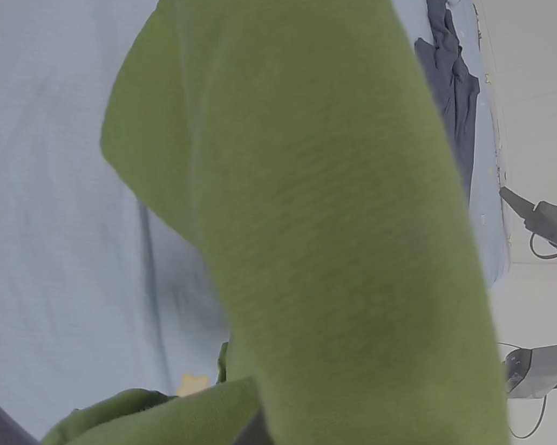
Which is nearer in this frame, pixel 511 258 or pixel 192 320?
pixel 192 320

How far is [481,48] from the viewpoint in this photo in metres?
0.765

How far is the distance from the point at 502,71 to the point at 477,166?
0.482 metres

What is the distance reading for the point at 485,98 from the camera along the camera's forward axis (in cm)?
73.5

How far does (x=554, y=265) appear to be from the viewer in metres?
0.652

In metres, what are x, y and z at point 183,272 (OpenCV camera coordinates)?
(-0.085, 0.044, 0.256)

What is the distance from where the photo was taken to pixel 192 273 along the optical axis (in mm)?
260

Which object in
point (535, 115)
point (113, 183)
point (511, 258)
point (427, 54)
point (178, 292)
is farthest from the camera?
point (511, 258)

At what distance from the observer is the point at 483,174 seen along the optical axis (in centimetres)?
68.1

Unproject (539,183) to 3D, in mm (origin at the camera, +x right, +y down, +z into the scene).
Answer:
(876, -103, 671)

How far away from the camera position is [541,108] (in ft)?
2.039

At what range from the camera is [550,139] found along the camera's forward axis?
0.615 m

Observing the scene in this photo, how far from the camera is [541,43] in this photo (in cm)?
56.1

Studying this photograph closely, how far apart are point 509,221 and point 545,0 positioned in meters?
0.891

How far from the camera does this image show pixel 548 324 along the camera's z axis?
67.5 cm

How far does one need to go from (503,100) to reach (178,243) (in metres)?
1.119

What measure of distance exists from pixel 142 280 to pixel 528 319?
1.156m

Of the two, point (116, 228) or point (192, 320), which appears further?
point (192, 320)

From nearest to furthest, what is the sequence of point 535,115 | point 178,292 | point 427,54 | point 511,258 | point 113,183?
point 113,183, point 178,292, point 427,54, point 535,115, point 511,258

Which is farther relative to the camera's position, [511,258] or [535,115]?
[511,258]

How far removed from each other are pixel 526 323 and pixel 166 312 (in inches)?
44.68

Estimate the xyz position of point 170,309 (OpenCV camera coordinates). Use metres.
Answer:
(-0.096, 0.076, 0.250)

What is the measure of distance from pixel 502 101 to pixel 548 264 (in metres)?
0.637
